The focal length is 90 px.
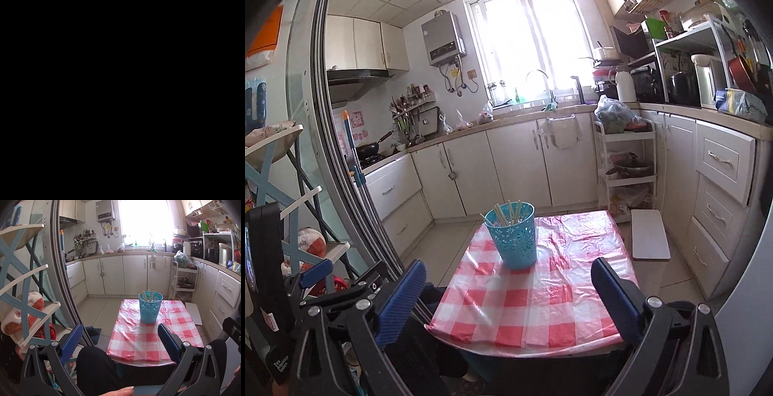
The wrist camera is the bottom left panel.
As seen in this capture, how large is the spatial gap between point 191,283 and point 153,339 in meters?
1.140

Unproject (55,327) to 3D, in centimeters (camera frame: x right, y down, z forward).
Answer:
(-36.2, 16.9, 41.5)

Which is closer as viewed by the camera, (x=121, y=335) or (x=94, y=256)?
(x=121, y=335)

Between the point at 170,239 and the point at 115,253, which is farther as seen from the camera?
the point at 170,239

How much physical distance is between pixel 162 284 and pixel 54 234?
4.795 feet

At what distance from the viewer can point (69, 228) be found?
4.786 feet

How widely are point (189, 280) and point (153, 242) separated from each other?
101.9 cm

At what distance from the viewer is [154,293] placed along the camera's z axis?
0.520 metres

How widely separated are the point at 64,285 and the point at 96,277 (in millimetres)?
1168

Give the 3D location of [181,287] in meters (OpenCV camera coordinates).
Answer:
(0.849, -0.144, 1.063)

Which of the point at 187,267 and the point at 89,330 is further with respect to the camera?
the point at 187,267

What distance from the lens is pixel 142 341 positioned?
40.8cm

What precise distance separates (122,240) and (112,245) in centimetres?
23.6

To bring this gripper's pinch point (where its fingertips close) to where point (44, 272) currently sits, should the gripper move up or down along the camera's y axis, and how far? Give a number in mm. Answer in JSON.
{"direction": "up", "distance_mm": 170}

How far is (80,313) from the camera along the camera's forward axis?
1341mm

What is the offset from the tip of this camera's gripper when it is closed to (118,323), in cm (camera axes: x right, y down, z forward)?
(-0.6, 11.6, 40.8)

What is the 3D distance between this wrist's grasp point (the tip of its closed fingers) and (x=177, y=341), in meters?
0.083

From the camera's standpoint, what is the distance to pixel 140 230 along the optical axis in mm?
1475

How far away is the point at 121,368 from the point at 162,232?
2167 mm

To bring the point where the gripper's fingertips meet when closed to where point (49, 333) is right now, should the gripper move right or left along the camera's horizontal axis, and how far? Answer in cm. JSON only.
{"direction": "left", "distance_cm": 26.2}

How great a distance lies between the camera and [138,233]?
59.86 inches

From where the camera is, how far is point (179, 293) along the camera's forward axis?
46.56 inches

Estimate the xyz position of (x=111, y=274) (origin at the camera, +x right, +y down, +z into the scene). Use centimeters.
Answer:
(-13.6, -37.5, 146.5)

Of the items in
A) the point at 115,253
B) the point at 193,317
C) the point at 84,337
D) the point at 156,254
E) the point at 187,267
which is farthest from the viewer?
the point at 115,253

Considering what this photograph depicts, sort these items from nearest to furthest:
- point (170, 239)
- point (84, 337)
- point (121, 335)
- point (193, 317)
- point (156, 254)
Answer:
point (121, 335), point (84, 337), point (193, 317), point (156, 254), point (170, 239)

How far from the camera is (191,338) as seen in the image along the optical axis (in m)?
0.349

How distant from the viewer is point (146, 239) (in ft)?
5.063
